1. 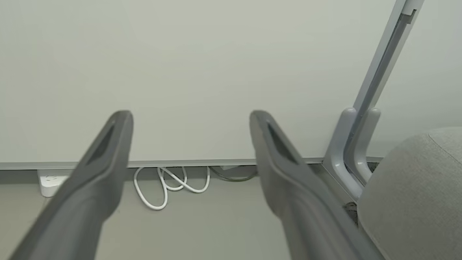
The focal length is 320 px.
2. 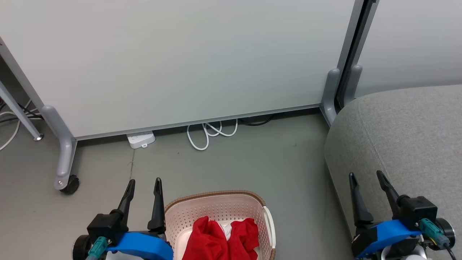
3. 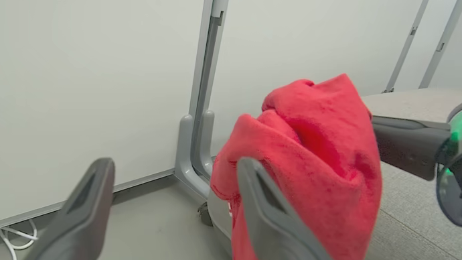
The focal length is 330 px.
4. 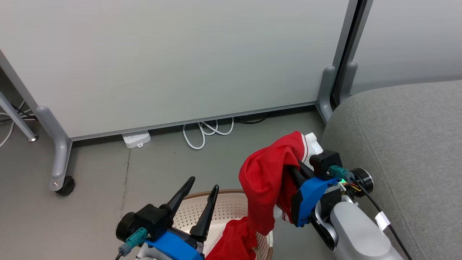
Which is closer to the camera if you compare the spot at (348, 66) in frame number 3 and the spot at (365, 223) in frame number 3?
It looks like the spot at (365, 223) in frame number 3 is nearer.
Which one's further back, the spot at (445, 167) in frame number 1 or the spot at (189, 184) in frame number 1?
The spot at (189, 184) in frame number 1, I'd say.
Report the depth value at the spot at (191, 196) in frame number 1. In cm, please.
The spot at (191, 196) in frame number 1 sits about 80.6 centimeters away.
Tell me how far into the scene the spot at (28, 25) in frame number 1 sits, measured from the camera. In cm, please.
51.7 centimeters, roughly.
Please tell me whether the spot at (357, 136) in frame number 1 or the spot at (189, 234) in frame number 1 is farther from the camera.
The spot at (357, 136) in frame number 1 is further away.
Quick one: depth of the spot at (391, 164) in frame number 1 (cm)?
Approximately 62.1 centimeters.
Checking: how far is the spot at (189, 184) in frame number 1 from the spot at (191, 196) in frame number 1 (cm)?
Estimated: 3.9 centimeters.
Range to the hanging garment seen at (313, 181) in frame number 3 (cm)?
It's about 13.3 centimeters away.
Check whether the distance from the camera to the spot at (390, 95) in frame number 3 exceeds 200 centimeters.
no
